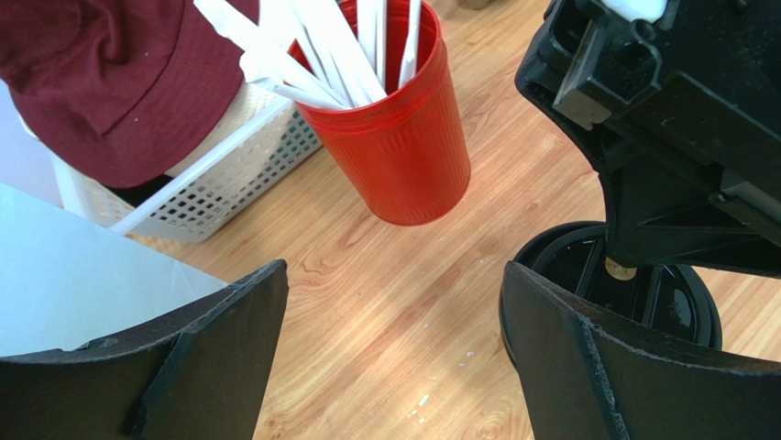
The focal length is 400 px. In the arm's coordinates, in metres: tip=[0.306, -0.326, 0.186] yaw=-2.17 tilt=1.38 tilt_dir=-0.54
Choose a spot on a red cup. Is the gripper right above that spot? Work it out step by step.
Red cup: at (394, 142)
Where the gripper would land: (462, 356)
Gap right in the picture ~ -0.019 m
Gap up in the picture ~ 0.111 m
Picture right, in the arm's axes = (cos(yaw), sin(yaw)) = (cos(-2.17), sin(-2.17)) = (-0.564, -0.826)
Picture up, in the arm's axes = (-sin(yaw), cos(yaw)) = (0.826, -0.564)
Move = gap right * picture right + gap up * picture up = -0.019 * (-0.564, -0.826) + 0.111 * (0.826, -0.564) = (0.102, -0.047) m
Goal = tip + move = (0.306, -0.326) + (0.102, -0.047) = (0.408, -0.373) m
Distance to move = sqrt(0.102**2 + (-0.047)**2) = 0.112 m
Lined up (within 0.02 m)? 0.112 >= 0.02, so no
